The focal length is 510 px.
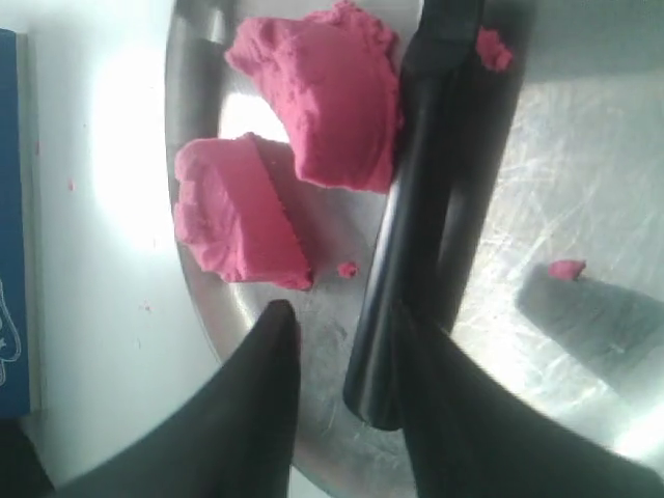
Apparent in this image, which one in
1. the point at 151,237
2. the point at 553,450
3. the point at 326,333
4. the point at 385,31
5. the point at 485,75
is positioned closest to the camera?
the point at 553,450

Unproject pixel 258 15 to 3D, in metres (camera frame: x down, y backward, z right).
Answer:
(-0.092, -0.222, -0.031)

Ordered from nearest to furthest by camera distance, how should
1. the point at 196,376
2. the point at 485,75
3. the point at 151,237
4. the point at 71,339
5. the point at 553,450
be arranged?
the point at 553,450
the point at 485,75
the point at 196,376
the point at 151,237
the point at 71,339

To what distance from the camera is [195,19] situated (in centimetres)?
24.9

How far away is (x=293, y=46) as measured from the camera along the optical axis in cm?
15.8

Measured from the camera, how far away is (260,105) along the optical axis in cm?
22.5

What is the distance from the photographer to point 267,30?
164mm

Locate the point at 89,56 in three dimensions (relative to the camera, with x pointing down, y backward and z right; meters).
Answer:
(-0.133, -0.404, -0.189)

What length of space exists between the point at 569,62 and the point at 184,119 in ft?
0.631

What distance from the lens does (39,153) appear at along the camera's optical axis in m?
0.527

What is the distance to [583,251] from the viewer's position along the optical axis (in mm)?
127

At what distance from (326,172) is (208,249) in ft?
0.252

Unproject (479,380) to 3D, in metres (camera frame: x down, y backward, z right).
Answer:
(0.025, -0.084, 0.024)

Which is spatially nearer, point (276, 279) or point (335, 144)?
point (335, 144)

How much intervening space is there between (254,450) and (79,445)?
476 mm

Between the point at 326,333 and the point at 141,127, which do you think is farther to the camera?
the point at 141,127

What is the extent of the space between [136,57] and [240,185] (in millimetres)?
181

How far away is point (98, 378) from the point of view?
1.382 ft

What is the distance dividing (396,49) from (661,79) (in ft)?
0.257

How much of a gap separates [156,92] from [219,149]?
0.419 feet

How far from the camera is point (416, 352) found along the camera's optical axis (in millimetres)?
94

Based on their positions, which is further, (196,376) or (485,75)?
(196,376)

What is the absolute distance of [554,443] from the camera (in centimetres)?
6.5
